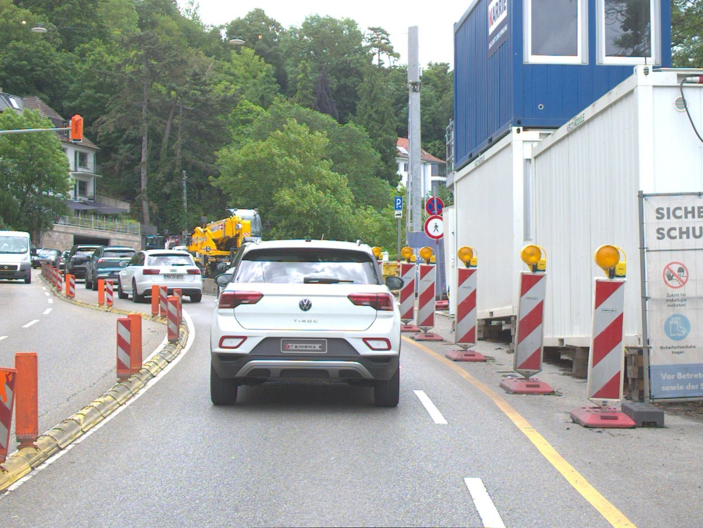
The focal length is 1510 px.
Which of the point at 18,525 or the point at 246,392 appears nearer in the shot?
the point at 18,525

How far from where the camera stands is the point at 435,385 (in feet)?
54.9

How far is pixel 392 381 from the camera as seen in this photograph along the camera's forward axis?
42.9 ft

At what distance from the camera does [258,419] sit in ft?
43.3

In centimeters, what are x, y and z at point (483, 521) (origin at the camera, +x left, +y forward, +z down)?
(-74, 848, 144)

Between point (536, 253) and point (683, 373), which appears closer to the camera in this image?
point (683, 373)

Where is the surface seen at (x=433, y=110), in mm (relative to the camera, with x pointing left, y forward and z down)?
(-2797, 51762, -5250)

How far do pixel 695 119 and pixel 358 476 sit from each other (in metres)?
6.71

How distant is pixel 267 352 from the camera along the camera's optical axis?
13103 millimetres

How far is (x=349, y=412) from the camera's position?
45.5 ft

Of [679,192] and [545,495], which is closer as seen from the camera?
[545,495]

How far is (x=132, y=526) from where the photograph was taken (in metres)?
8.25

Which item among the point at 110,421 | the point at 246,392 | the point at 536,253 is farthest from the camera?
the point at 536,253

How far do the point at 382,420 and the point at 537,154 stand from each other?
10.0 meters

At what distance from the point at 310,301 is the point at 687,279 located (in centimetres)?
326

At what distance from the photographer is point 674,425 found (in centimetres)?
1265

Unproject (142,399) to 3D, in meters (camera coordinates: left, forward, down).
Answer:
(2.05, 14.79, 1.32)

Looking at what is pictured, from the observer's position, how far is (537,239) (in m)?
22.4

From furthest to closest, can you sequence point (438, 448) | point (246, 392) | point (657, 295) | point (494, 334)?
point (494, 334) > point (657, 295) > point (246, 392) > point (438, 448)

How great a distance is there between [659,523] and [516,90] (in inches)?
620

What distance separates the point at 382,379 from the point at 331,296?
2.79ft

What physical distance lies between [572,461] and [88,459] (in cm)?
347

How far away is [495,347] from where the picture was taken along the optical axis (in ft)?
77.1
